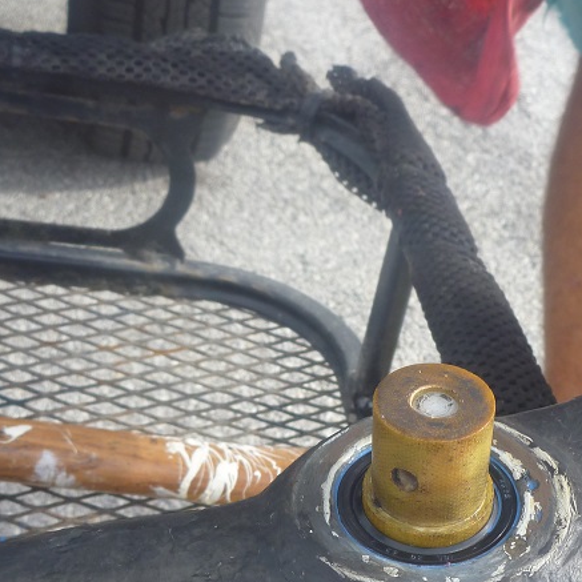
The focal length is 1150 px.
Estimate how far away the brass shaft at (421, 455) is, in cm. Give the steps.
Edges: (429, 363), (429, 548)
True size ~ 4.5 cm
Apparent size = 548 - 363 = 185 px
Distance from the camera = focal length * true size / apparent size = 1150 * 4.5 / 185 = 28.0 cm
